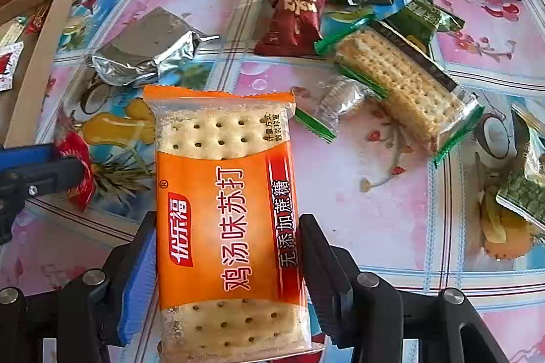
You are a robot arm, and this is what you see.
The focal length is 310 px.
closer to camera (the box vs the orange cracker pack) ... The orange cracker pack.
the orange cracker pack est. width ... 52 millimetres.
